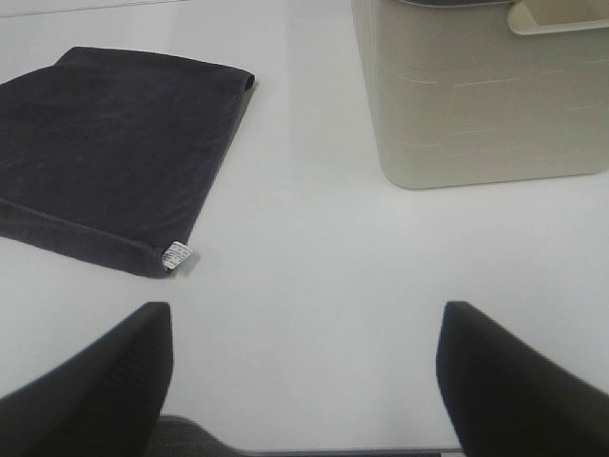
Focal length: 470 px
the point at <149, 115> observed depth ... 479 millimetres
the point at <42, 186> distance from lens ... 434 millimetres
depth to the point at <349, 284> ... 352 millimetres
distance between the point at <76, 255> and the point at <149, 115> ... 165 millimetres
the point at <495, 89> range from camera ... 318 millimetres
